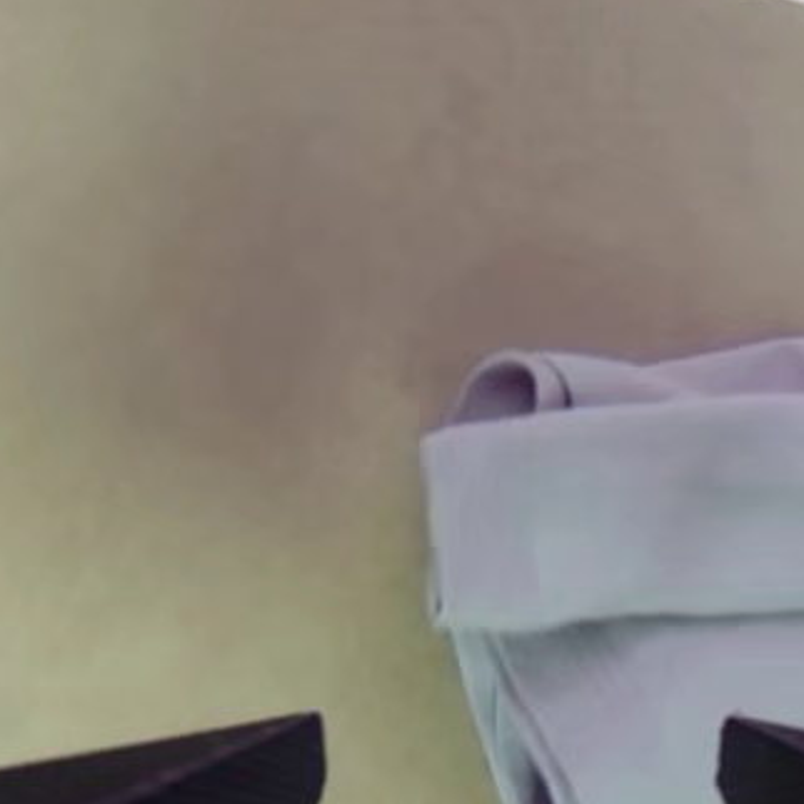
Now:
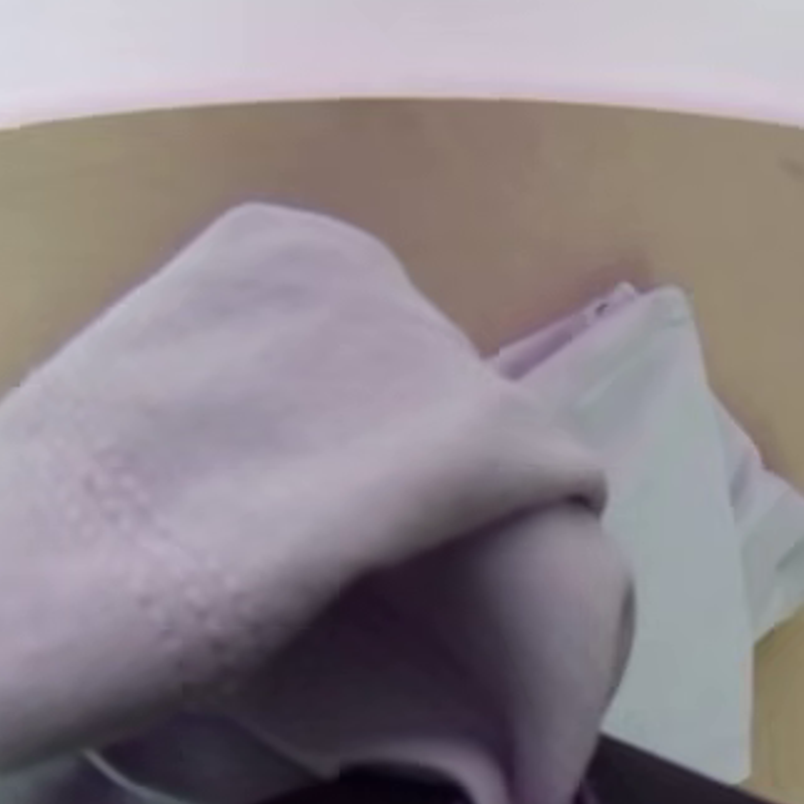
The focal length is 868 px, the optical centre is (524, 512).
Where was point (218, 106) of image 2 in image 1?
out of view
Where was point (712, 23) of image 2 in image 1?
out of view
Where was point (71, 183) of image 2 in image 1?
out of view
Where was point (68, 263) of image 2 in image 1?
out of view
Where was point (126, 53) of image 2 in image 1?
out of view
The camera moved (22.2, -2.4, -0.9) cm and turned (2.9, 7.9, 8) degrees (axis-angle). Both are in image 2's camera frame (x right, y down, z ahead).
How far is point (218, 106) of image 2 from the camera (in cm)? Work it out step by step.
Same point in image 1: out of view, so can't triangulate
Depth ≈ 32.8 cm
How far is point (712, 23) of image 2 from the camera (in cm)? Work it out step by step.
Same point in image 1: out of view, so can't triangulate
Depth ≈ 44.0 cm
